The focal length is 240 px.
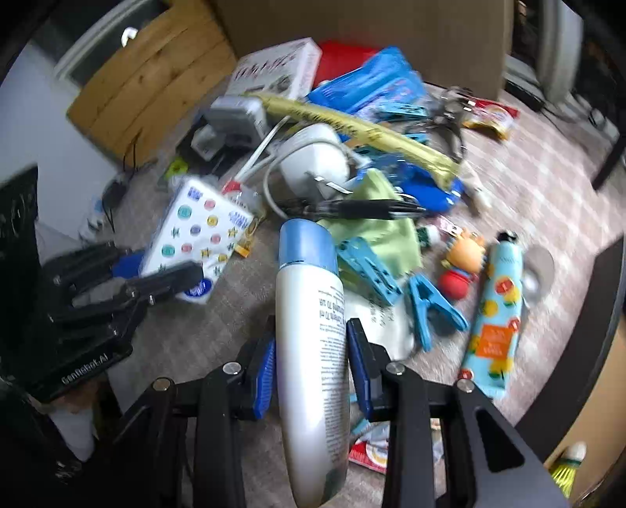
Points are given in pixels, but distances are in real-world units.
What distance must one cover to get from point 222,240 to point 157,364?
202 millimetres

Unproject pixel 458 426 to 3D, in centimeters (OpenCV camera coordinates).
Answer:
(4.4, 5.0, 5.1)

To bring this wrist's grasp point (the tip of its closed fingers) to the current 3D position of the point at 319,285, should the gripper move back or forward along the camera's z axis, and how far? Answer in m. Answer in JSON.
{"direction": "back", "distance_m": 0.023}

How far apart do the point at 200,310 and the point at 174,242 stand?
11.9 cm

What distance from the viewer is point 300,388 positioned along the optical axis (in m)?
0.084

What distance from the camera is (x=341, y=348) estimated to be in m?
0.100

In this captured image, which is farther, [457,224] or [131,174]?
[131,174]

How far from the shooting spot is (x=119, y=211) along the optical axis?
0.417m

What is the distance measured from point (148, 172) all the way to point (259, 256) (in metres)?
0.400

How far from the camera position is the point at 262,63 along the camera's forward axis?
24.3 centimetres

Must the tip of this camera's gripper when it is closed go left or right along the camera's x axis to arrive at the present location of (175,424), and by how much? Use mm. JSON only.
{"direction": "left", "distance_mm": 47}

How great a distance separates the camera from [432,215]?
0.173 m

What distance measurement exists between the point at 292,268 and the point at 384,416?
2.87 inches

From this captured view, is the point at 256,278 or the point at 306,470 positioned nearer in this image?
the point at 306,470

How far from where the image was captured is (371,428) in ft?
0.456

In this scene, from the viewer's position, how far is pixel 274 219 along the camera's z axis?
238mm

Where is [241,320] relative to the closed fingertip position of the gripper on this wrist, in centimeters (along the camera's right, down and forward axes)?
(-7.0, 1.8, 9.0)

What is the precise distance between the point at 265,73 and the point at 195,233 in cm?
24.5

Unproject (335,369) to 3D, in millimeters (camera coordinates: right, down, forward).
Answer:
(9, 44, 92)

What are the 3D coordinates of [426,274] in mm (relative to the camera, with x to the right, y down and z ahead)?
(84, 9, 167)

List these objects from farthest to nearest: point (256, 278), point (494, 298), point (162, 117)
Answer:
point (162, 117)
point (256, 278)
point (494, 298)

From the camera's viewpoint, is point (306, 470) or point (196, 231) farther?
point (196, 231)

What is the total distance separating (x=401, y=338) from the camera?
149 millimetres

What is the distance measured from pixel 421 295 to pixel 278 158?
0.491ft

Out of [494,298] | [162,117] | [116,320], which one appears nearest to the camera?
[116,320]

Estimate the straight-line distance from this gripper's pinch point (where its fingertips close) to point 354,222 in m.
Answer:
0.073

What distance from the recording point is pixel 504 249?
0.140 metres
